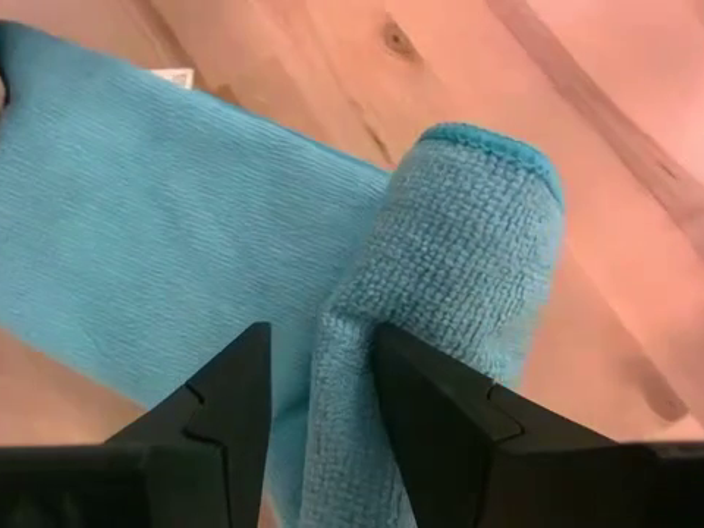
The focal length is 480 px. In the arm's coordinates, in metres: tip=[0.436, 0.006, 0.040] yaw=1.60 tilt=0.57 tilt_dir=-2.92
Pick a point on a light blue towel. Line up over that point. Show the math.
Light blue towel: pixel (439, 279)
Where the gripper would land: (335, 342)
Gap right in the image ≈ 0.022 m
Gap up in the image ≈ 0.012 m
Image right, in the arm's axes = (cos(yaw), sin(yaw)) = (cos(1.60), sin(1.60)) = (-0.029, 1.000)
Image up, in the arm's axes = (-sin(yaw), cos(yaw)) = (-1.000, -0.029)
Move = gap right × image right + gap up × image up = 0.022 × (-0.029, 1.000) + 0.012 × (-1.000, -0.029) = (-0.013, 0.022) m
Goal = tip + move = (0.436, 0.006) + (-0.013, 0.022) = (0.423, 0.028) m
Distance to move = √((-0.013)² + 0.022²) = 0.026 m
Lined up before the move (within 0.02 m)? 0.026 ≥ 0.02, so no
